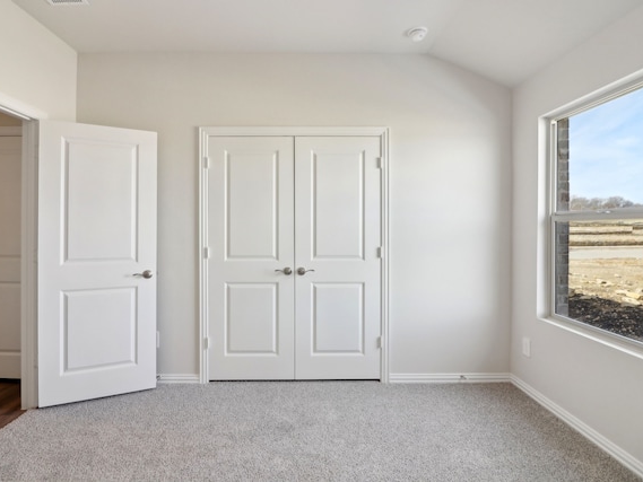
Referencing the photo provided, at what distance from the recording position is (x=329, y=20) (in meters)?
2.44

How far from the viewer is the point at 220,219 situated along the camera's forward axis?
2.81 m

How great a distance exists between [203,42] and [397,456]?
120 inches

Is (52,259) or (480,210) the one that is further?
(480,210)

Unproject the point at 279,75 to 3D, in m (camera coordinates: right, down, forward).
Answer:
(-0.34, -1.33, 2.83)

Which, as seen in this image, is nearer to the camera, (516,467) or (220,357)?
(516,467)

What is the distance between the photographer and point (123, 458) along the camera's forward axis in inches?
73.0

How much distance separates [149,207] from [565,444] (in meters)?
3.09

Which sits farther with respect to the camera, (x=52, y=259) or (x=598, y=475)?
(x=52, y=259)

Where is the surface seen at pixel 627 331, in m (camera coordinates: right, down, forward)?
(1.71, 0.51, 2.05)

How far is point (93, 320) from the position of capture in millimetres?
2501

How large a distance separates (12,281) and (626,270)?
14.2 feet

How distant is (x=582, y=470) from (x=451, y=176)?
200 cm

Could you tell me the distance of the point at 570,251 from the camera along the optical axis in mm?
2478

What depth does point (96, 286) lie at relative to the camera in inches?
98.4

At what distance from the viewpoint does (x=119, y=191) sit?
256 cm

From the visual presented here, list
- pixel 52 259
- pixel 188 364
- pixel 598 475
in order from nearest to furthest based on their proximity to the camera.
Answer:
pixel 598 475, pixel 52 259, pixel 188 364

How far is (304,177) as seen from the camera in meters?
2.82

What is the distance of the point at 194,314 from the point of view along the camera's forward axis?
282 centimetres

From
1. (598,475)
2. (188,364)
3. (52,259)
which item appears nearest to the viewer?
(598,475)

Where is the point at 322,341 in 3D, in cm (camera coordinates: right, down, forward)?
(1, 81, 286)

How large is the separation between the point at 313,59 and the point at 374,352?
7.89 ft

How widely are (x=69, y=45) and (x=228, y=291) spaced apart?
227 cm
